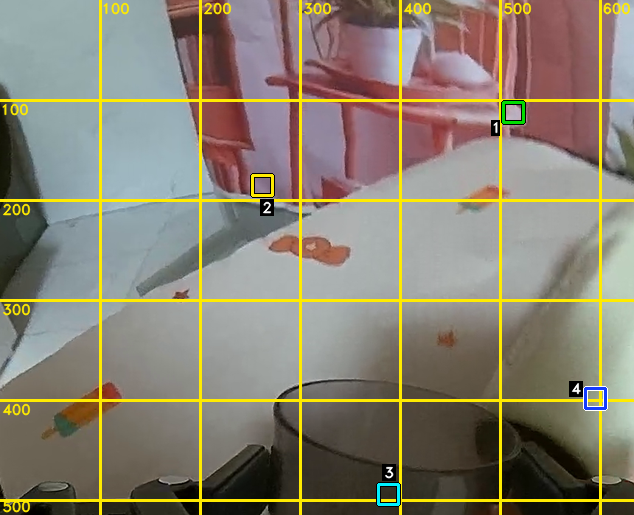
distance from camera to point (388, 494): 10.4 centimetres
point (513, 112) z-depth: 65.8 centimetres
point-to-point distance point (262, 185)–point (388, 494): 102.1 centimetres
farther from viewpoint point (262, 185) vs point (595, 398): point (262, 185)
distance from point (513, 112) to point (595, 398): 56.7 centimetres
